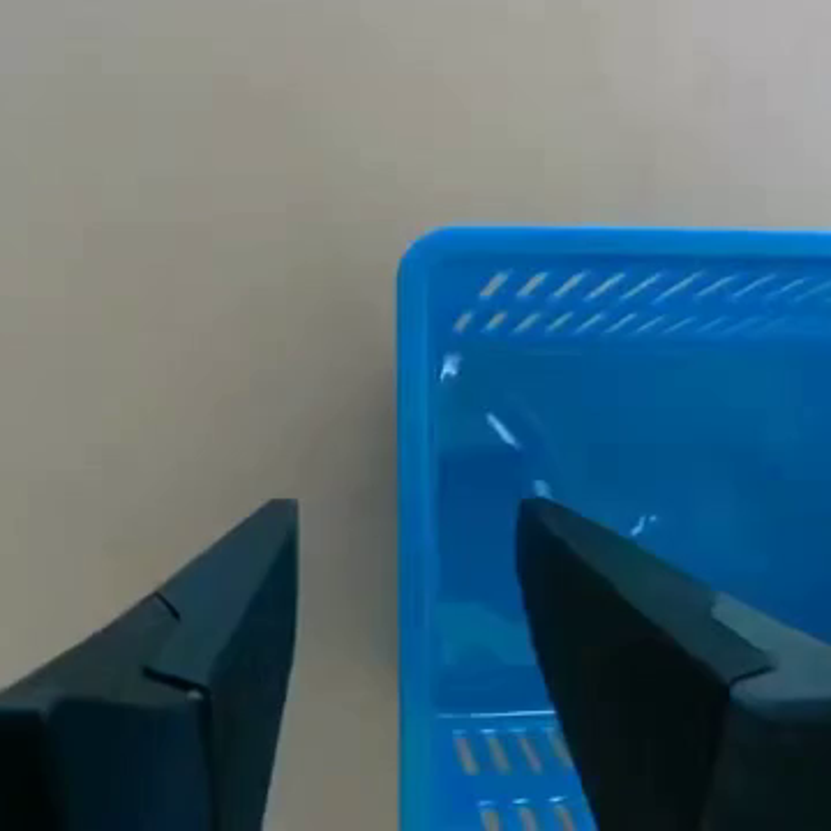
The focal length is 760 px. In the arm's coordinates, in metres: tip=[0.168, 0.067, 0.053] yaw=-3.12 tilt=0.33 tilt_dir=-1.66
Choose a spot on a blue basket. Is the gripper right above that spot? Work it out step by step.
Blue basket: pixel (799, 402)
Going straight down, the gripper lands at: (397, 485)
Error right in the picture ≈ 0.095 m
Error up in the picture ≈ 0.020 m
Picture right, in the arm's axes = (cos(yaw), sin(yaw)) = (cos(-3.12), sin(-3.12)) = (-1.000, -0.022)
Picture up, in the arm's axes = (-sin(yaw), cos(yaw)) = (0.022, -1.000)
Move = error right × picture right + error up × picture up = 0.095 × (-1.000, -0.022) + 0.020 × (0.022, -1.000) = (-0.095, -0.022) m
Goal = tip + move = (0.168, 0.067) + (-0.095, -0.022) = (0.073, 0.045) m
Distance to move = √((-0.095)² + (-0.022)²) = 0.098 m
Lined up (within 0.02 m)? 0.098 ≥ 0.02, so no
